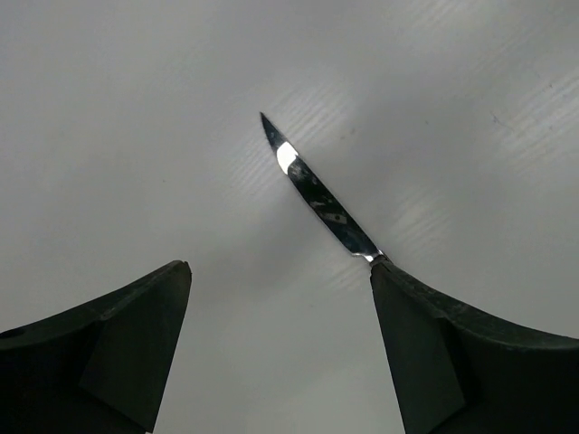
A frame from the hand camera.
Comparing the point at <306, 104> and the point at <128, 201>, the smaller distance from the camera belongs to the point at <306, 104>.
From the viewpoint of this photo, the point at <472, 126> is 20.8 cm away.
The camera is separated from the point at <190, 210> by 25.7 cm.
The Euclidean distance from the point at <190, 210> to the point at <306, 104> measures 11.1 cm.
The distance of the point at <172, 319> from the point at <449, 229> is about 17.8 cm.
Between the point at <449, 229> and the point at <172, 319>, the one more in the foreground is the point at <172, 319>.
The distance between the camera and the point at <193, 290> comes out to 27.5 cm.
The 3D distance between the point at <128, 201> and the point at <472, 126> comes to 24.1 cm.
